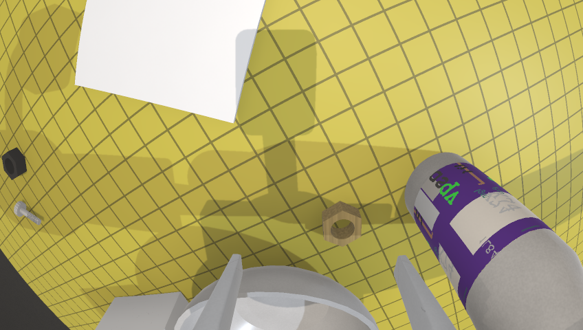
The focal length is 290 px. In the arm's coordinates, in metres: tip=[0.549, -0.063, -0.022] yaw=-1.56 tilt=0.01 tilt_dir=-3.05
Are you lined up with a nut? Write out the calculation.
Nut: at (345, 232)
Spot straight below the gripper: (315, 207)
Gap right in the image ≈ 0.016 m
Gap up in the image ≈ -0.012 m
Image right, in the arm's axes = (cos(yaw), sin(yaw)) = (cos(-1.56), sin(-1.56)) = (0.011, -1.000)
Image up, in the arm's axes = (-sin(yaw), cos(yaw)) = (1.000, 0.011)
Move = gap right · image right + gap up · image up = 0.016 · (0.011, -1.000) + (-0.012) · (1.000, 0.011) = (-0.012, -0.016) m
Target = tip + move = (0.549, -0.063) + (-0.012, -0.016) = (0.537, -0.079) m
Length of the move = √((-0.012)² + (-0.016)²) = 0.02000 m
Lined up (within 0.02 m)? 0.02000 ≥ 0.02, so no
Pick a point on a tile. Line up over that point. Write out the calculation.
Tile: at (170, 51)
Spot straight below the gripper: (315, 207)
Gap right in the image ≈ -0.069 m
Gap up in the image ≈ 0.079 m
Image right, in the arm's axes = (cos(yaw), sin(yaw)) = (cos(-1.56), sin(-1.56)) = (0.011, -1.000)
Image up, in the arm's axes = (-sin(yaw), cos(yaw)) = (1.000, 0.011)
Move = gap right · image right + gap up · image up = -0.069 · (0.011, -1.000) + 0.079 · (1.000, 0.011) = (0.078, 0.070) m
Target = tip + move = (0.549, -0.063) + (0.078, 0.070) = (0.627, 0.007) m
Length of the move = √(0.078² + 0.070²) = 0.105 m
Lined up before the move (within 0.02 m)? 0.105 ≥ 0.02, so no
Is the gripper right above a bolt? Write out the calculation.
Bolt: at (23, 210)
Spot straight below the gripper: (315, 207)
Gap right in the image ≈ -0.217 m
Gap up in the image ≈ -0.016 m
Image right, in the arm's axes = (cos(yaw), sin(yaw)) = (cos(-1.56), sin(-1.56)) = (0.011, -1.000)
Image up, in the arm's axes = (-sin(yaw), cos(yaw)) = (1.000, 0.011)
Move = gap right · image right + gap up · image up = -0.217 · (0.011, -1.000) + (-0.016) · (1.000, 0.011) = (-0.018, 0.217) m
Target = tip + move = (0.549, -0.063) + (-0.018, 0.217) = (0.531, 0.154) m
Length of the move = √((-0.018)² + 0.217²) = 0.218 m
Lined up (within 0.02 m)? 0.218 ≥ 0.02, so no
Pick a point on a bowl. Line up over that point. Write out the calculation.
Bowl: at (287, 308)
Spot straight below the gripper: (315, 207)
Gap right in the image ≈ -0.015 m
Gap up in the image ≈ -0.076 m
Image right, in the arm's axes = (cos(yaw), sin(yaw)) = (cos(-1.56), sin(-1.56)) = (0.011, -1.000)
Image up, in the arm's axes = (-sin(yaw), cos(yaw)) = (1.000, 0.011)
Move = gap right · image right + gap up · image up = -0.015 · (0.011, -1.000) + (-0.076) · (1.000, 0.011) = (-0.076, 0.014) m
Target = tip + move = (0.549, -0.063) + (-0.076, 0.014) = (0.473, -0.049) m
Length of the move = √((-0.076)² + 0.014²) = 0.077 m
Lined up before the move (within 0.02 m)? 0.077 ≥ 0.02, so no
